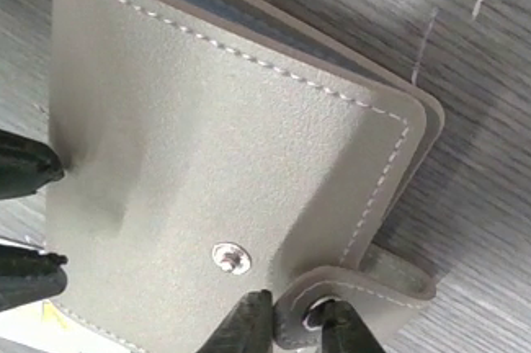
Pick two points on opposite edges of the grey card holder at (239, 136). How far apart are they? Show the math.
Physical size ≈ 9.0 cm
Opposite edges: (50, 101), (432, 292)
Size in the image = √((432 − 50)² + (292 − 101)²) = 427 px
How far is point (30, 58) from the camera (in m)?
0.165
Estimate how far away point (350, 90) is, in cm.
11.8
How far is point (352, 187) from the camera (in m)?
0.130
